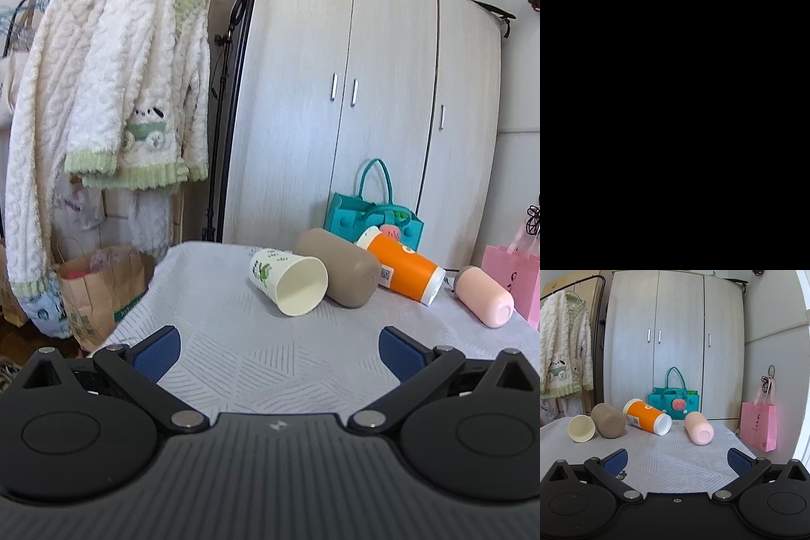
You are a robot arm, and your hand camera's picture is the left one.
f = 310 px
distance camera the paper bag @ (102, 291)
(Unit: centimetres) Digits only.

85.3

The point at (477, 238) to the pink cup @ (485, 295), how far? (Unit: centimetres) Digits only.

93.8

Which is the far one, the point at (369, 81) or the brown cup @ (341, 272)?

point at (369, 81)

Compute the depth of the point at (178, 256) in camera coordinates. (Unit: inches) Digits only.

16.3

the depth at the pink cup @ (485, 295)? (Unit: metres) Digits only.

0.362

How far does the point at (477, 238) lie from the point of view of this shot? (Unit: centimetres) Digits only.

108.7

